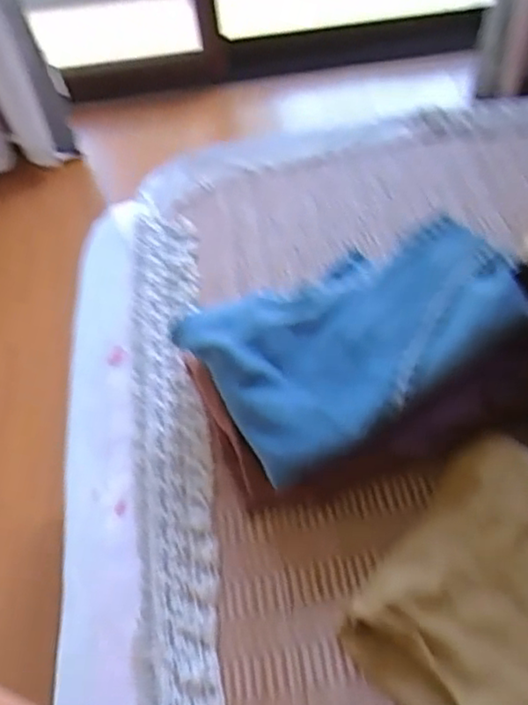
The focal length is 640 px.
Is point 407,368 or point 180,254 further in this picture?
point 180,254

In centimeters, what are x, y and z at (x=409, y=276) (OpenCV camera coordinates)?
(12.1, -6.2, 53.3)

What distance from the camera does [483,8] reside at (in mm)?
2224

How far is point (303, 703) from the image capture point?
39.8 cm

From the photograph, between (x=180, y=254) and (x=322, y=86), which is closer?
(x=180, y=254)

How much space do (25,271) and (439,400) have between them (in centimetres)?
138.1

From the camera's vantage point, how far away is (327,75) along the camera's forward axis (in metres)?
2.06

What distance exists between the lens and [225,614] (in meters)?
0.44

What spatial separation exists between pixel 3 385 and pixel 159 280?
3.455 ft

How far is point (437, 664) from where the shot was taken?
15.12 inches

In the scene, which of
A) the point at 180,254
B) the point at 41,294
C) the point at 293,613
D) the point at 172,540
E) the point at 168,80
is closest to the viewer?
the point at 293,613

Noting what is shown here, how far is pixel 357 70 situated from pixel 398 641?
6.677ft

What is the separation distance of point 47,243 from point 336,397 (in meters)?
1.34

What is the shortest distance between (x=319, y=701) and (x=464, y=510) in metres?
0.16

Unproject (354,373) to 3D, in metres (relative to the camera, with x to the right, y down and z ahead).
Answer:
(0.067, 0.016, 0.476)

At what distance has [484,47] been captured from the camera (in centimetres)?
210.0

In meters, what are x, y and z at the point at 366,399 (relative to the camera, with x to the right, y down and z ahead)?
(0.074, 0.034, 0.456)

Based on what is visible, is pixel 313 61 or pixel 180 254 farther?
pixel 313 61

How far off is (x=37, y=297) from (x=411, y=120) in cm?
108.7

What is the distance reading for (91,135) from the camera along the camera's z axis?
215.9 centimetres

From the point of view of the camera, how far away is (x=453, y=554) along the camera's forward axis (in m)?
0.42

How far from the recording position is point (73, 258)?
1.60 m

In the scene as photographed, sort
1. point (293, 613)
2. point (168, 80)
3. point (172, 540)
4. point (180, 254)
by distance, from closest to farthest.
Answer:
point (293, 613) → point (172, 540) → point (180, 254) → point (168, 80)
